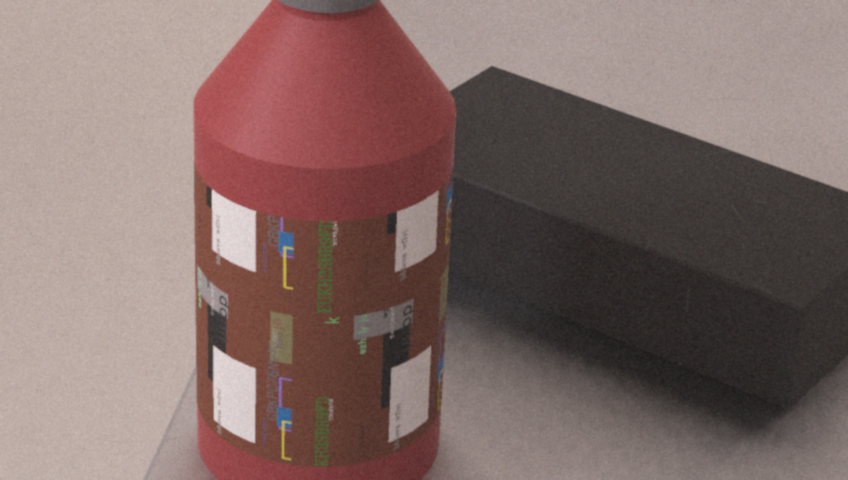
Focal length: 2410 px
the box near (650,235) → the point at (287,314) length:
14.3 cm
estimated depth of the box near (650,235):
72.2 cm
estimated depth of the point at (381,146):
60.7 cm
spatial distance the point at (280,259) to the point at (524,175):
15.1 cm
